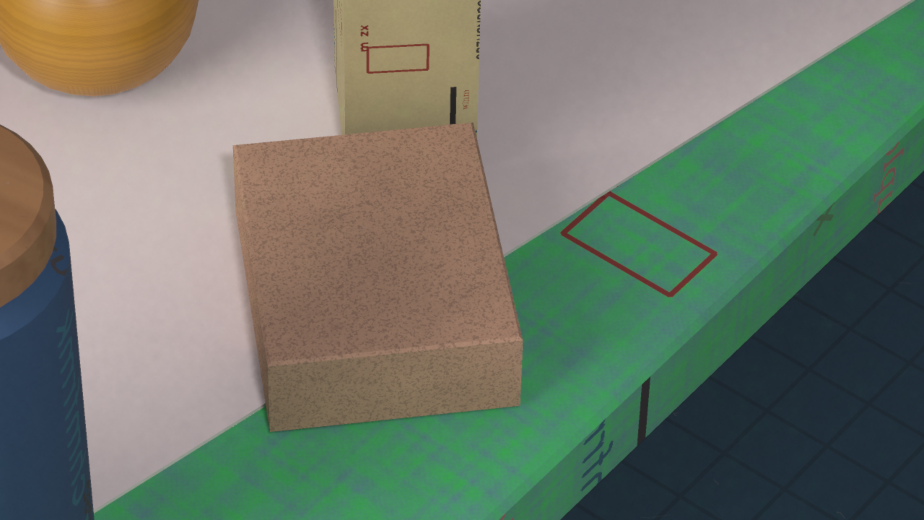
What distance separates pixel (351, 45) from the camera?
37.3 inches
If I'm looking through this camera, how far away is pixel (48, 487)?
31.9 inches
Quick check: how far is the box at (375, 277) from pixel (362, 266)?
0.2 inches
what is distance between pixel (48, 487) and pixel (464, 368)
5.5 inches
